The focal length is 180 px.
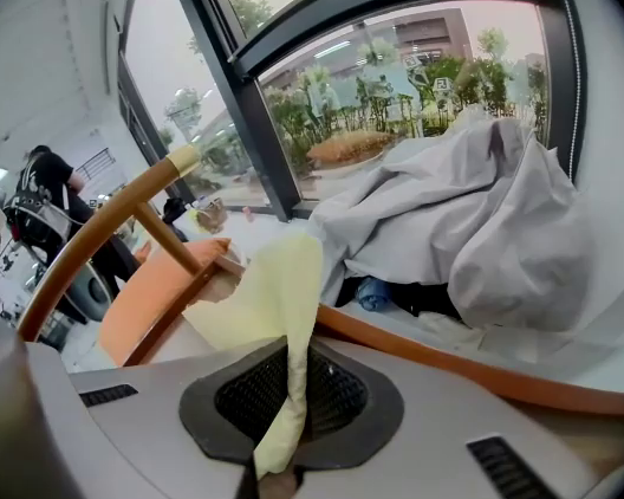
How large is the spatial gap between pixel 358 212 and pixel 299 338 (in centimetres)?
31.6

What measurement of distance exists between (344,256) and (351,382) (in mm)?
387

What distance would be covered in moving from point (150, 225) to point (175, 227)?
2.034 m

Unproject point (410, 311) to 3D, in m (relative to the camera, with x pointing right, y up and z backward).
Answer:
(0.202, -0.125, -0.333)

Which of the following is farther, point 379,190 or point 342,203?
point 342,203

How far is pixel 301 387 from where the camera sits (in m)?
0.092

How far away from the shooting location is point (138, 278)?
1.455 ft

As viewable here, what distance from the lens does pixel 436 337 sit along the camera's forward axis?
11.39 inches

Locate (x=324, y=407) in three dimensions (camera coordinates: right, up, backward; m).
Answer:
(0.008, -0.085, -0.078)

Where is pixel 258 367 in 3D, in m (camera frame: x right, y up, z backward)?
(-0.024, -0.054, -0.070)

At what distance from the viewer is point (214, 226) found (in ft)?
3.316

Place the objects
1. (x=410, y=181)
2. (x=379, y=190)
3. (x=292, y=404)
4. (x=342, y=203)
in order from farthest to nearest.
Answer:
(x=342, y=203) > (x=379, y=190) > (x=410, y=181) > (x=292, y=404)

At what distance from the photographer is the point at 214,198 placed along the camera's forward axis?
1049mm

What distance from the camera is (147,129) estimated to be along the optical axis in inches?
47.23

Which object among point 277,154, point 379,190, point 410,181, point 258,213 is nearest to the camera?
point 410,181

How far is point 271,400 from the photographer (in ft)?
0.255

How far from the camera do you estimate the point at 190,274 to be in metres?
0.186

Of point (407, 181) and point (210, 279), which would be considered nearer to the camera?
point (210, 279)

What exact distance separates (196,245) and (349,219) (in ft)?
1.684

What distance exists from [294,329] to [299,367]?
0.91 inches

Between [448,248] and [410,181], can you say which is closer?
[448,248]

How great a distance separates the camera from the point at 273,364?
81 mm

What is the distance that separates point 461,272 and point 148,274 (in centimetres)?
77.4
